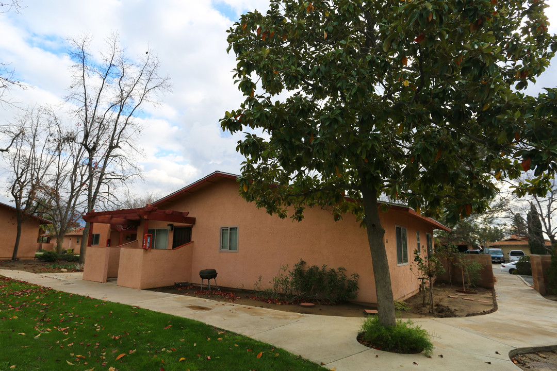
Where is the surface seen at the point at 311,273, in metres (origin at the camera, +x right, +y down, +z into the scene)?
(1.06, 2.86, 10.17)

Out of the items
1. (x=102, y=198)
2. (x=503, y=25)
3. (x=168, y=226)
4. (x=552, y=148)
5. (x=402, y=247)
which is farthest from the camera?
(x=102, y=198)

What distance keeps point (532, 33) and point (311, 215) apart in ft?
24.0

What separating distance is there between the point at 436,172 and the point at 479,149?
2206 mm

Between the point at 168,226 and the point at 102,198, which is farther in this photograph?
the point at 102,198

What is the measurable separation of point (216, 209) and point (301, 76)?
29.2 ft

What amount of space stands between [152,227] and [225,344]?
38.0ft

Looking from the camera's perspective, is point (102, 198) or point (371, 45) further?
point (102, 198)

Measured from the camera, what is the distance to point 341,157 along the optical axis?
5.30 metres

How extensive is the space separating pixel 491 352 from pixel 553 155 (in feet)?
12.3

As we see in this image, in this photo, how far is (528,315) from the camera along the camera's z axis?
916 centimetres

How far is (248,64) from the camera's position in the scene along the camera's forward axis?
627 centimetres

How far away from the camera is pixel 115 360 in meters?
4.90

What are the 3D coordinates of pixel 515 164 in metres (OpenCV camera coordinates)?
(4.45, -0.40, 5.89)

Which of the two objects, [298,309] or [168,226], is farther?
[168,226]

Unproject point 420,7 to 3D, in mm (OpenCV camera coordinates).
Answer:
(1831, -2298, 4066)

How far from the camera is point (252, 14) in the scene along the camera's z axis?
25.1 feet

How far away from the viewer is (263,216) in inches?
475

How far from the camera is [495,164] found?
19.2ft

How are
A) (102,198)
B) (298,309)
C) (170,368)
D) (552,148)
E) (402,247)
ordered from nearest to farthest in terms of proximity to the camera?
1. (552,148)
2. (170,368)
3. (298,309)
4. (402,247)
5. (102,198)

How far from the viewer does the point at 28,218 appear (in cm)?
2516

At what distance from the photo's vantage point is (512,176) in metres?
5.95

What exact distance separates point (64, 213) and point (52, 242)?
3698 cm
